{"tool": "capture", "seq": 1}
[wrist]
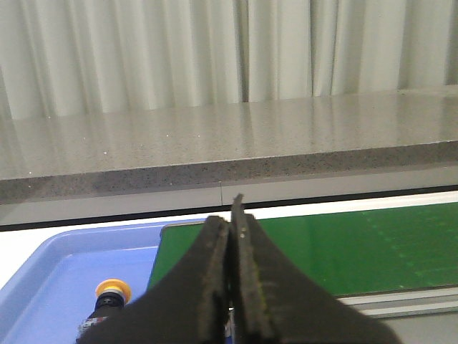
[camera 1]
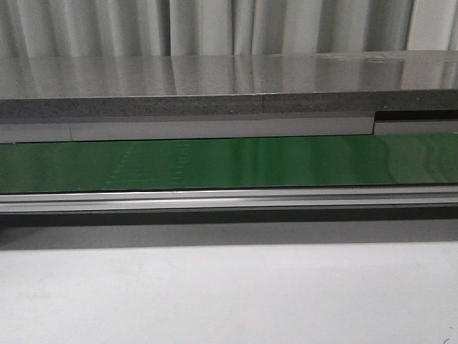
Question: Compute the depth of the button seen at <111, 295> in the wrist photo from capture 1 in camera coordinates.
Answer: 380 mm

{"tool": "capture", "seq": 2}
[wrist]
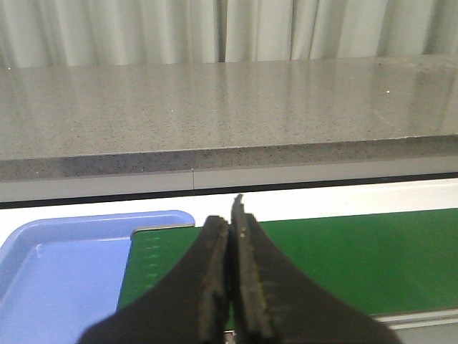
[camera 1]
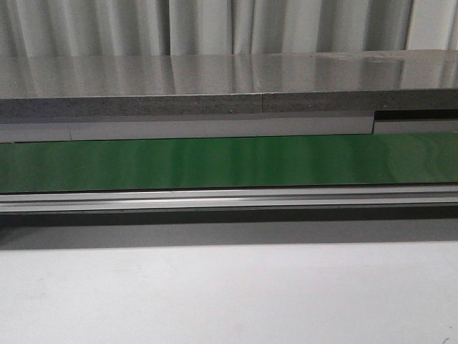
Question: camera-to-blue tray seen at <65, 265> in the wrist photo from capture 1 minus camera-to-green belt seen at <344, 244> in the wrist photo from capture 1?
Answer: 122 mm

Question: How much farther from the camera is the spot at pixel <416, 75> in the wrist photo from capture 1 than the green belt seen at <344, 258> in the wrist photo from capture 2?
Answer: 854 mm

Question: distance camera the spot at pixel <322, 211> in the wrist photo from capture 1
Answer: 587 mm

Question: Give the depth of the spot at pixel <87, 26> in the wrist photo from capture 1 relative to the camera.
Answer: 1123 mm

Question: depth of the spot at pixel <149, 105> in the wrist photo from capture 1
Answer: 1196 mm

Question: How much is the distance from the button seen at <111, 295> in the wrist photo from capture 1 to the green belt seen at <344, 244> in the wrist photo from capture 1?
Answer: 254 mm

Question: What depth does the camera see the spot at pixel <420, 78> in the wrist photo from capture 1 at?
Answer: 1249 mm

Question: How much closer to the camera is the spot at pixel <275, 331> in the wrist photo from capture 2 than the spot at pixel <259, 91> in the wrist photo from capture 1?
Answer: 1157 mm

